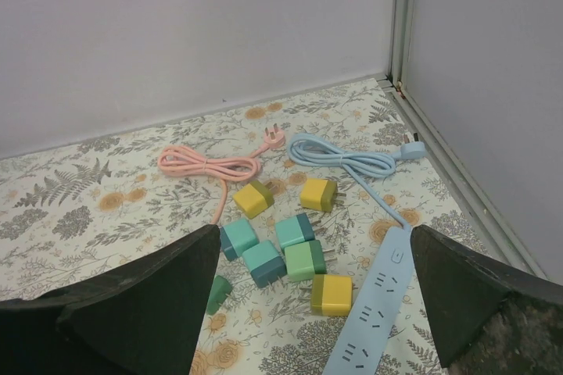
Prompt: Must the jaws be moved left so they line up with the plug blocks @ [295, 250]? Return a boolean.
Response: True

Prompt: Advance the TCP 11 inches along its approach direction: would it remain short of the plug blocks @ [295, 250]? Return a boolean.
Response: False

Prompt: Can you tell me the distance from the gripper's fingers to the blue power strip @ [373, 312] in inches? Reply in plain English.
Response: Something like 9.3 inches.

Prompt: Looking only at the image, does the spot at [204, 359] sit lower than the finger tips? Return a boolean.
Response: True.

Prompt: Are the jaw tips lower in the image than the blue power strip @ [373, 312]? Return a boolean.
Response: False.

